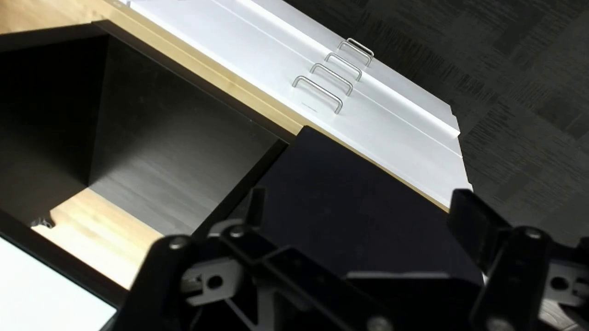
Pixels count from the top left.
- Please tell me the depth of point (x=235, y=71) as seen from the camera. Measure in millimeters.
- I'd say 624 millimeters.
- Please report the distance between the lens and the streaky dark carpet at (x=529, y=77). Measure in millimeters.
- It's 1216 millimeters away.
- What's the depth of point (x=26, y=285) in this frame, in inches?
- The camera is 10.4 inches from point (x=26, y=285).
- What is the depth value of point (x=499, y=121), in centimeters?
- Point (x=499, y=121) sits about 131.3 centimeters away.
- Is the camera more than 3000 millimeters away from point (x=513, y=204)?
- nope
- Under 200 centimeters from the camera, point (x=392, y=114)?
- yep
